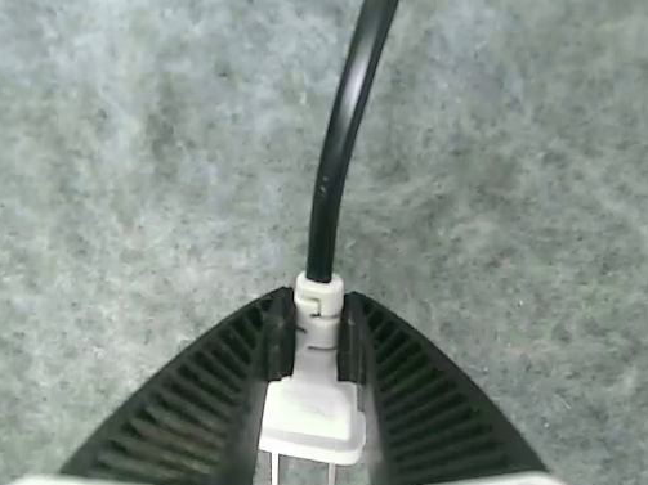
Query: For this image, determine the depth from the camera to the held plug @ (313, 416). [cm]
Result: 12.6 centimeters
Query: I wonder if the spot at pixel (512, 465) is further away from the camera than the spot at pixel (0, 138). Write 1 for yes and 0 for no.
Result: 0
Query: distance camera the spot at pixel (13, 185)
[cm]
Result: 12.7 centimeters
